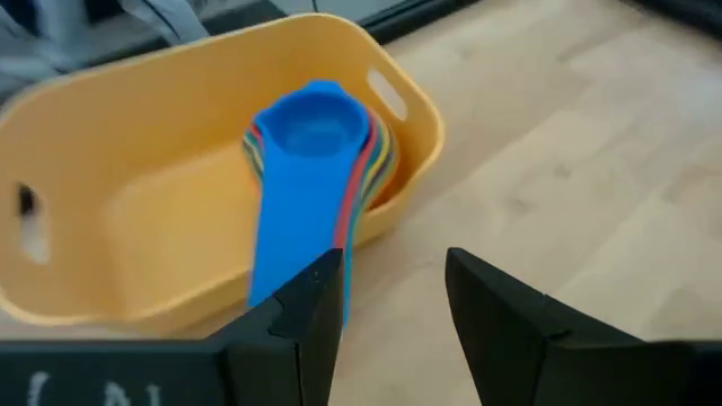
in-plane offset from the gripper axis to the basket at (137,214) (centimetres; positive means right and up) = (-16, -3)
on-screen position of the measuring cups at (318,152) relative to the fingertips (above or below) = above
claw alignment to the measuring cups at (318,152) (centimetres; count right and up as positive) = (-3, +2)
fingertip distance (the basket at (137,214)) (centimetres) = 21
